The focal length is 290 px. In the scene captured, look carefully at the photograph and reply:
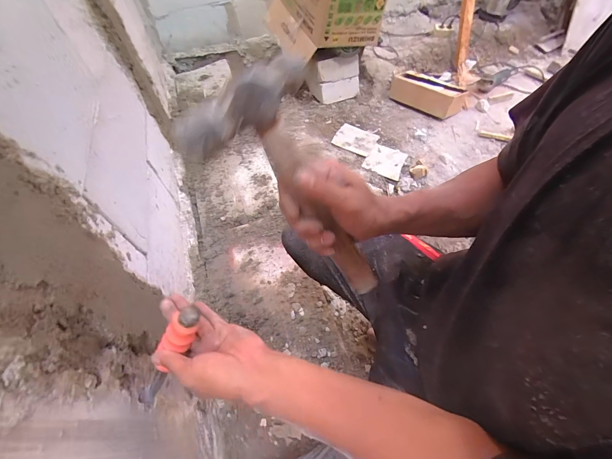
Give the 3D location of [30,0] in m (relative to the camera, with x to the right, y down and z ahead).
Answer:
(-0.484, -0.402, 0.511)

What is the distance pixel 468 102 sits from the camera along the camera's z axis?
1.318m

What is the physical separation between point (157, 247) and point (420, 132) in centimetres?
113.1

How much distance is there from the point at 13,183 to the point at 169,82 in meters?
1.586

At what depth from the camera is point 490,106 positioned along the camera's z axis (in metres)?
1.305

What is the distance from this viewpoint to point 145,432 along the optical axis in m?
0.386

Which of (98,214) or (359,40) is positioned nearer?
(98,214)

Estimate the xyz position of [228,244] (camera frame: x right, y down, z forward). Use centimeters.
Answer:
(-24.1, 4.6, 90.2)

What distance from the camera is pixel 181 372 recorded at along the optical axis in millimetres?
314

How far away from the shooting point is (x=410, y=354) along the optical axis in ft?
1.526

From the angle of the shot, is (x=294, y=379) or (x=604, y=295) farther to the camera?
(x=294, y=379)

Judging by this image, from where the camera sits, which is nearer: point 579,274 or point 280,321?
point 579,274

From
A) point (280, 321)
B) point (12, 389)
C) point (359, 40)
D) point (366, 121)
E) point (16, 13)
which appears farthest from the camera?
point (366, 121)

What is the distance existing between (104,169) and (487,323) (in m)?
0.638

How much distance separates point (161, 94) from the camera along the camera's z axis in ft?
4.321

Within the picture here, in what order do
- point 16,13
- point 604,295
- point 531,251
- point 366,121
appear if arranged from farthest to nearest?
point 366,121 → point 16,13 → point 531,251 → point 604,295

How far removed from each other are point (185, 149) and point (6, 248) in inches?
40.47

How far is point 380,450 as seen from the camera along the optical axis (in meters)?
0.262

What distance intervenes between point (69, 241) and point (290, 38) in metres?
1.166

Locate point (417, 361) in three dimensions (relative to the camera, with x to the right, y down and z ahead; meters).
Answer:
(0.174, 0.206, 0.454)

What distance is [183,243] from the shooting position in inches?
34.14

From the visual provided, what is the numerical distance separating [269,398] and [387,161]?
1065 millimetres

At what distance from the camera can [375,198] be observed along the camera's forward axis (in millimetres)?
293
